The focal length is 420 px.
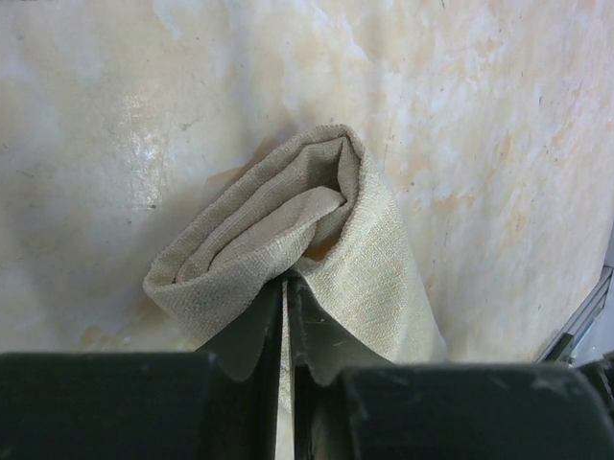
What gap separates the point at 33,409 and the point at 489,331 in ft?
1.227

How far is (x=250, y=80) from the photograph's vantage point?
0.428 feet

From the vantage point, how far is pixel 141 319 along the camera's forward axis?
0.123 metres

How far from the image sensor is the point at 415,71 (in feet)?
0.630

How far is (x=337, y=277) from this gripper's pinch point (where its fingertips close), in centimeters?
1.9

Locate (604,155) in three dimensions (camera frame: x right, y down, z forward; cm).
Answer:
(34.1, -8.5, 49.1)

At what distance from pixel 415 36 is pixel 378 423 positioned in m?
0.189

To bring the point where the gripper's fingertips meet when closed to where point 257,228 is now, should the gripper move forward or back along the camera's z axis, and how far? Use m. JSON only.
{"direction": "back", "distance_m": 0.021}

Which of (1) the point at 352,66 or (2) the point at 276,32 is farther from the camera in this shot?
(1) the point at 352,66

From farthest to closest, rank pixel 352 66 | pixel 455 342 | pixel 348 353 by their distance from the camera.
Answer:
pixel 455 342, pixel 352 66, pixel 348 353

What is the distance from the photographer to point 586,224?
0.513 meters

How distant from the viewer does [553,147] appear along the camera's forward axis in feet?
1.166

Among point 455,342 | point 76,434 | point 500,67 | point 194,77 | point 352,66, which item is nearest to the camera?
point 76,434

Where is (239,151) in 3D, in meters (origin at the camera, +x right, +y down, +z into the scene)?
(-0.022, -0.025, 0.134)

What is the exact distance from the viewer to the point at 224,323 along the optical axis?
0.125 metres

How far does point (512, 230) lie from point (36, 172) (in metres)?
0.330

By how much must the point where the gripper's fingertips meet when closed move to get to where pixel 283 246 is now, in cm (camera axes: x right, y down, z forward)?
(0.1, -1.4, -2.7)

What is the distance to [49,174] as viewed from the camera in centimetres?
9.6

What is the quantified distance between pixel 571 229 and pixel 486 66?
0.305 meters

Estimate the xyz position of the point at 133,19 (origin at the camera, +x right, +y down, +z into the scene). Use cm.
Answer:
(-4.4, -5.3, 10.2)

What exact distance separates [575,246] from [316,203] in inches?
19.03

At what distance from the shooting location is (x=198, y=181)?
0.126m

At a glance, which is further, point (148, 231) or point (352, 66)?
point (352, 66)

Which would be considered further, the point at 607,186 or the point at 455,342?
the point at 607,186

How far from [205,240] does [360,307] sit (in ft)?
0.245

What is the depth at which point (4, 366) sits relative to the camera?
0.107ft

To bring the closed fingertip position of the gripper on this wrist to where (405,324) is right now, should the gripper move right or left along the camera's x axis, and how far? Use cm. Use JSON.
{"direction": "right", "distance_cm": 5.2}
